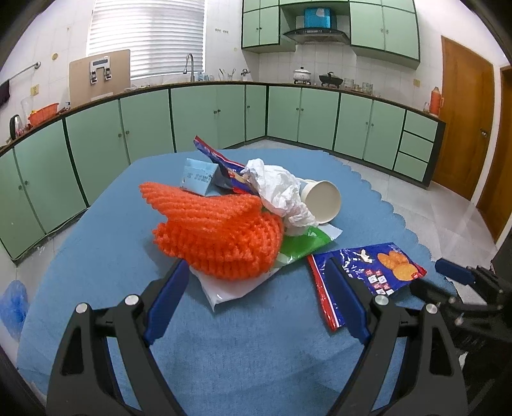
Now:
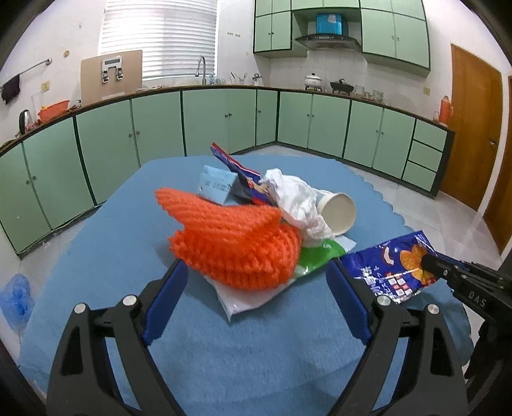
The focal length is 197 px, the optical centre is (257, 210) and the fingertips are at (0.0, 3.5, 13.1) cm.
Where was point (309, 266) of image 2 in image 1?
[293, 255]
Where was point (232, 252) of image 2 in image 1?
[212, 240]
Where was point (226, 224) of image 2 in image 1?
[205, 213]
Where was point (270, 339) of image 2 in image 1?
[255, 330]
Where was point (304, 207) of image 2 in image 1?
[285, 195]
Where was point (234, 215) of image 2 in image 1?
[213, 204]
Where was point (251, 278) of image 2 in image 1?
[233, 267]
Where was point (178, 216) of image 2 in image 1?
[161, 208]
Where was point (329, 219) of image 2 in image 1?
[313, 207]
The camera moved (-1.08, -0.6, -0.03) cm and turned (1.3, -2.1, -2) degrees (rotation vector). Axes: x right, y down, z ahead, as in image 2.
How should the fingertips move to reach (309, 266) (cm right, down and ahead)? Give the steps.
Match in image 1: (293, 255)
Lens distortion: too large to triangulate
Estimated depth ~ 18.6 cm
Right of the camera ~ 5.1 cm
Down from the camera ~ 5.6 cm
From the fingertips = (right, down, depth) - fingertips = (5.1, 5.6, 18.6) - (0.0, 3.5, 13.1) = (5.1, 2.1, 5.5) cm
Between the fingers? no
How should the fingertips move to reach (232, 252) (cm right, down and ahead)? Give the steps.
Match in image 1: (212, 240)
Lens distortion: small
With the camera's turn undone = (212, 240) rotated by (-1.3, 2.1, 2) degrees = (218, 243)
Shift in x = 218 - 232 = -14 px
Pixels from centre = 218 - 257 = -39 px
Depth = (focal length * move right - pixels from centre * move ahead) / shift = (197 * (-1.08) - (-39) * (-0.03)) / (-14) = (-212.76 - 1.17) / (-14) = -213.93 / (-14) = 15.3 cm
Right of the camera = (x - centre x) * depth / focal length = (232 - 257) * 15.3 / 197 = -1.9 cm
Down from the camera = (y - centre y) * depth / focal length = (252 - 210) * 15.3 / 197 = 3.3 cm
From the fingertips = (right, down, depth) - fingertips = (-1.9, 3.3, 15.3) - (0.0, 3.5, 13.1) = (-1.9, -0.2, 2.2) cm
Between the fingers? no
